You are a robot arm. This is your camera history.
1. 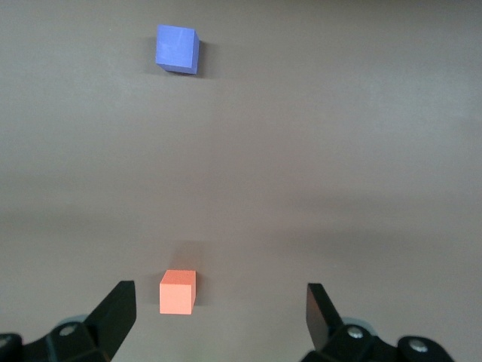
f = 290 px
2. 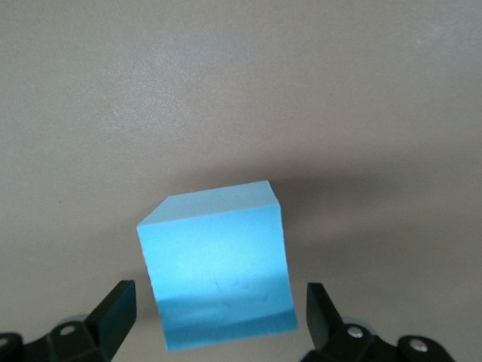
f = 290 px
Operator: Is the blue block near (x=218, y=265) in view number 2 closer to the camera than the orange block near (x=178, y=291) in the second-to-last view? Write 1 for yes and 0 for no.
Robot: 1
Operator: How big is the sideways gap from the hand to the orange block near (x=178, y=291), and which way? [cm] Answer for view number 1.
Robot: 11.0 to the left
